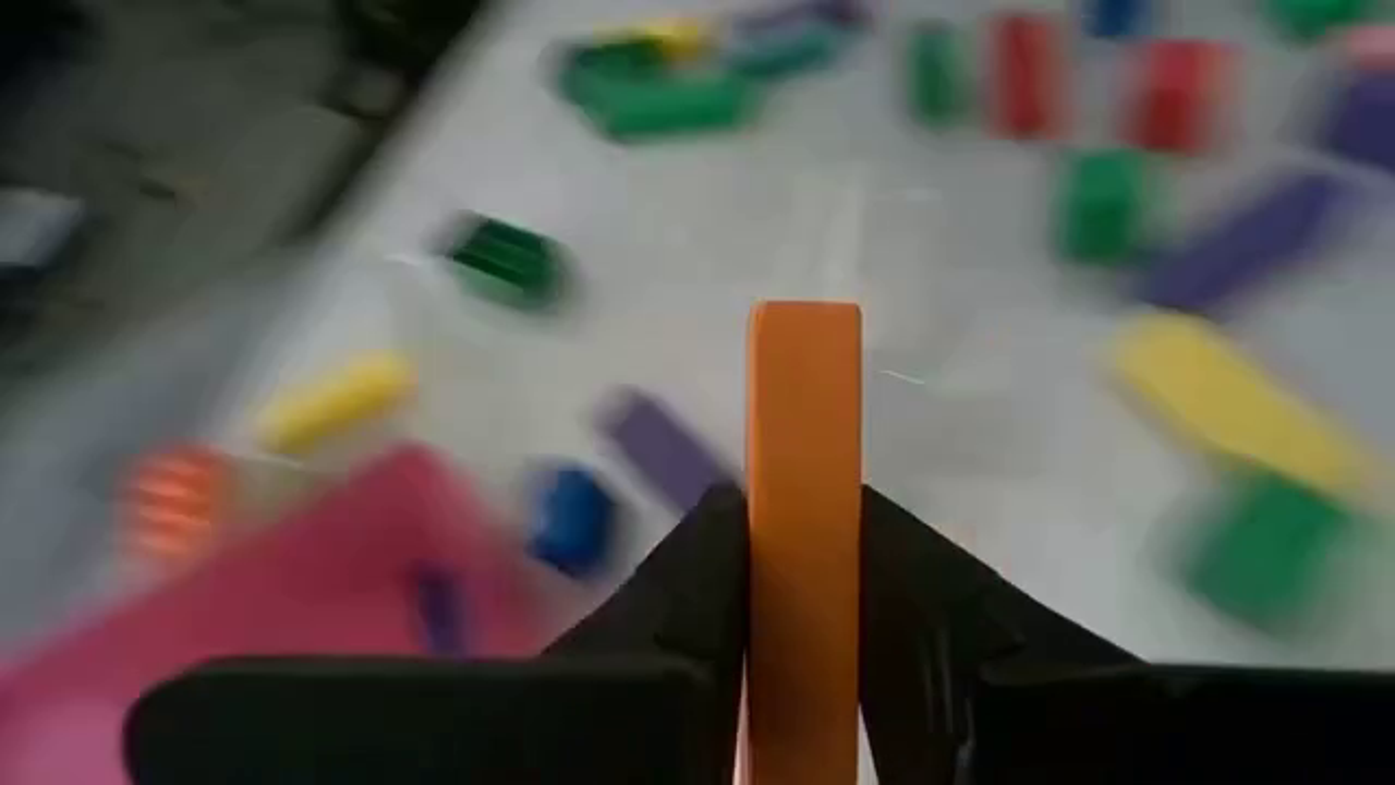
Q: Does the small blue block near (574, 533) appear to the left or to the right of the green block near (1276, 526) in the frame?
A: left
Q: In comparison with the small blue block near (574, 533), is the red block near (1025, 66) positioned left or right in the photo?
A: right
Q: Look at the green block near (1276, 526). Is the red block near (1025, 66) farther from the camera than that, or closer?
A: farther
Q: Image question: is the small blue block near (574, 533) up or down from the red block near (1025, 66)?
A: down
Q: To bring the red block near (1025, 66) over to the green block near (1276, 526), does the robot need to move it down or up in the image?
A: down
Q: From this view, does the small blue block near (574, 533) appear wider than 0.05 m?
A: No
